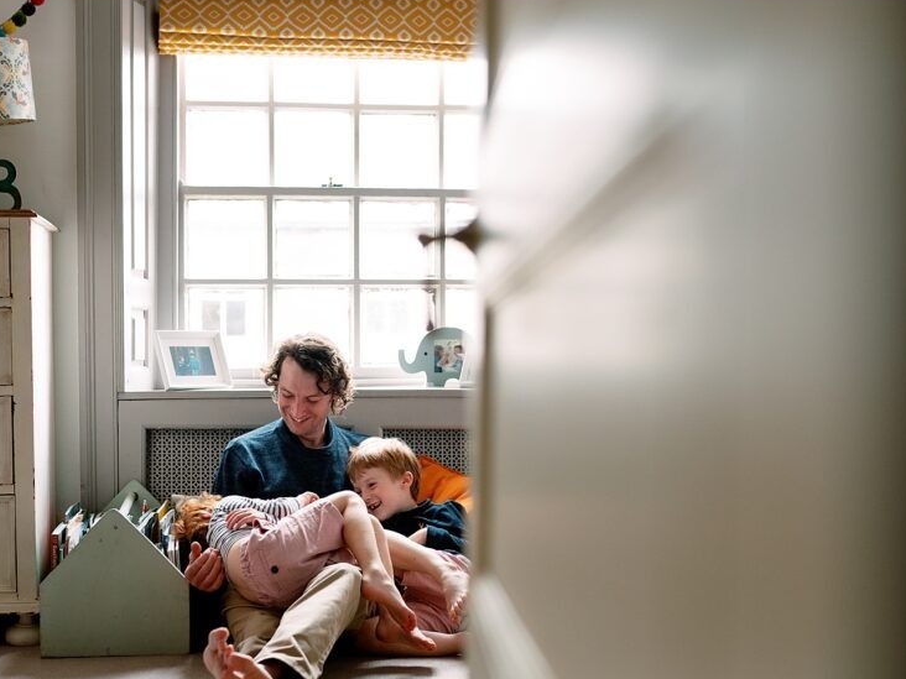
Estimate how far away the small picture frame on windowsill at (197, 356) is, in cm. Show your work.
Edge pixels: (157, 359), (226, 359)
Physical size ≈ 21.7 cm
Size in pixels = 226 − 157 = 69 px
Focal length ≈ 1180 px
Distance from the camera = focal length × physical size / size in pixels = 1180 × 21.7 / 69 = 371.1 cm
